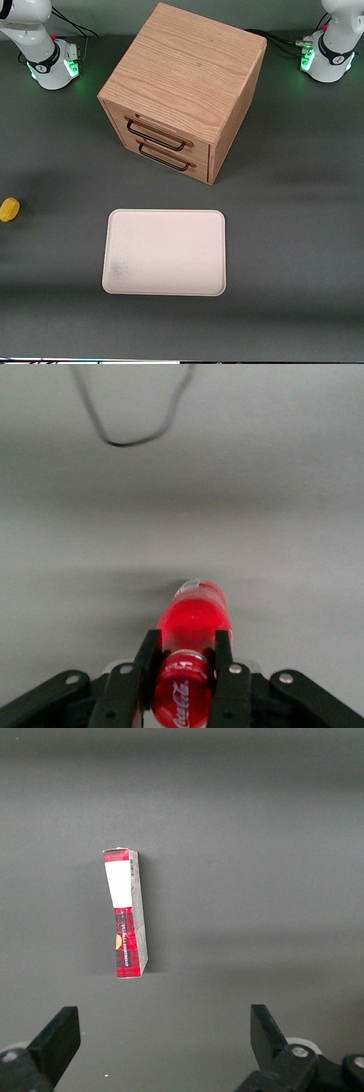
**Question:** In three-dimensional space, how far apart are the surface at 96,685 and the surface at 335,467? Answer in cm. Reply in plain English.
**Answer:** It comes to 35.9cm.

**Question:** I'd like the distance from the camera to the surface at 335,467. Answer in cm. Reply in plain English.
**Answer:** Depth: 34.8cm.

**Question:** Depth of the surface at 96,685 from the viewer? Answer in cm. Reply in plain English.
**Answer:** The camera is 10.6cm from the surface at 96,685.

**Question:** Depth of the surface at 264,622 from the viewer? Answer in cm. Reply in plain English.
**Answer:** About 36.8cm.

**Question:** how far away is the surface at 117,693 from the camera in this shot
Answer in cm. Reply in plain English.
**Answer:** About 9.7cm.

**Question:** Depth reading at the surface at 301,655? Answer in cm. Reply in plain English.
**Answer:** 36.8cm.

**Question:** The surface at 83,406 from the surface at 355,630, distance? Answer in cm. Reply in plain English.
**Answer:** Roughly 44.3cm.

